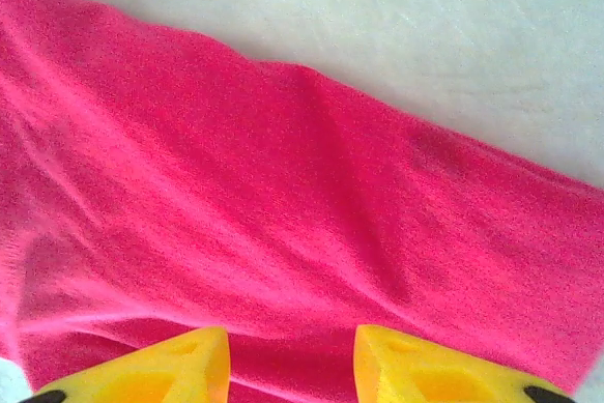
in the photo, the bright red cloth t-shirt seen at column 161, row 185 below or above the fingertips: above
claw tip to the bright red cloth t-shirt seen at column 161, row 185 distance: 8.3cm
